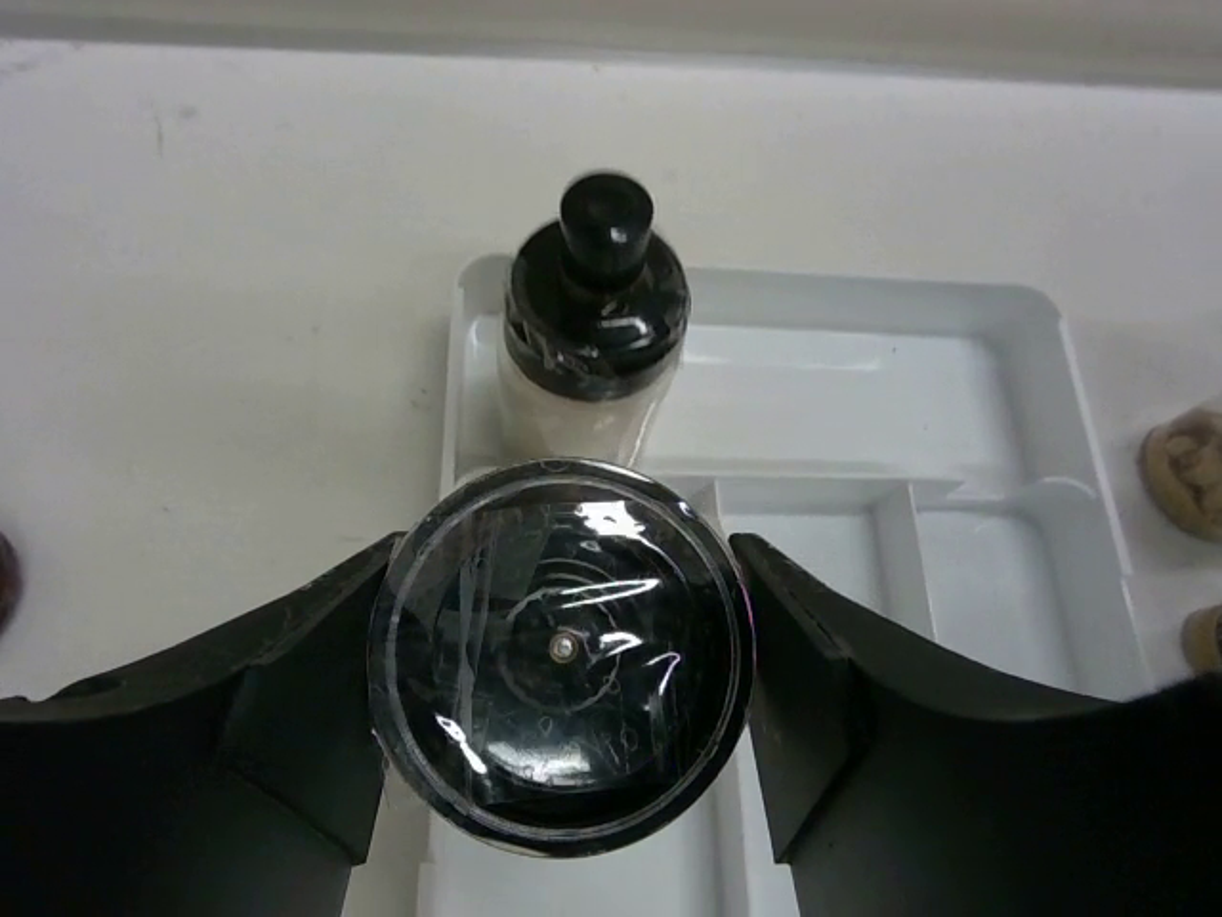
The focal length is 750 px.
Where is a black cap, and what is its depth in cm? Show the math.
Position in the image: (558, 673)
Edge pixels: (561, 461), (561, 854)
Apparent span = 854 − 461 = 393 px
True span ≈ 6.1 cm
Depth = focal length × true span / apparent span = 750 × 6.1 / 393 = 11.6 cm
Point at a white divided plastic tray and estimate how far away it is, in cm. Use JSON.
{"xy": [858, 411], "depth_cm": 34.7}
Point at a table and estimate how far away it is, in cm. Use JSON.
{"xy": [228, 287], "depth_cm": 33.8}
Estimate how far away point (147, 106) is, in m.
0.369
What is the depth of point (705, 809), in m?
0.278
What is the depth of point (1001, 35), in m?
0.439
